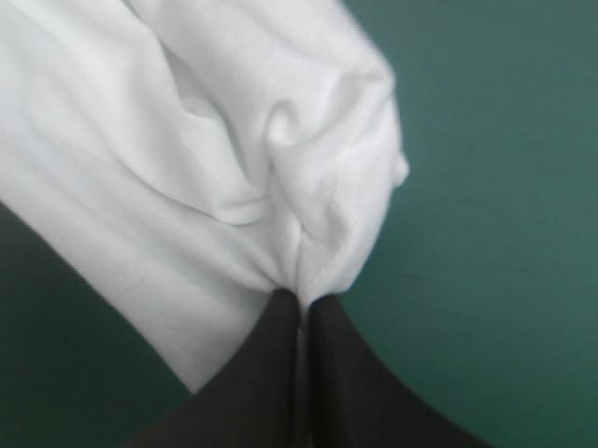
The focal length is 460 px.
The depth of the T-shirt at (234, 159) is 15 cm.
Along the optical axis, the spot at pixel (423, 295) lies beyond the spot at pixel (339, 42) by 3 cm.
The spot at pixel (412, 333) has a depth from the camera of 19 cm.
